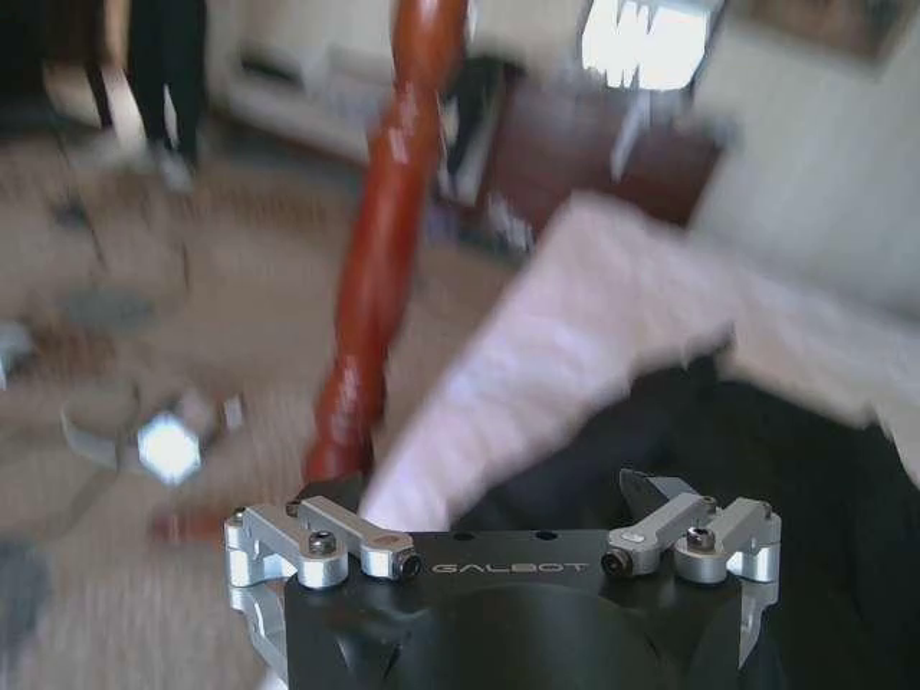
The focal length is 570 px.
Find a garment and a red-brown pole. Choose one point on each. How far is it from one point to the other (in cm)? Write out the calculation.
Garment: at (167, 32), depth ≈ 285.4 cm
Red-brown pole: at (429, 25), depth ≈ 56.2 cm
Offset in the image plane ≈ 196.4 cm
Depth offset = 285.4 - 56.2 = 229.2 cm
Straight-line distance = √(offset in the image plane² + depth offset²) = √(196.4² + 229.2²) = 301.8 cm
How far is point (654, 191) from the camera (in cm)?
297.5
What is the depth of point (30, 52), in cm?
255.2
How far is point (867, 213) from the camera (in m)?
3.178
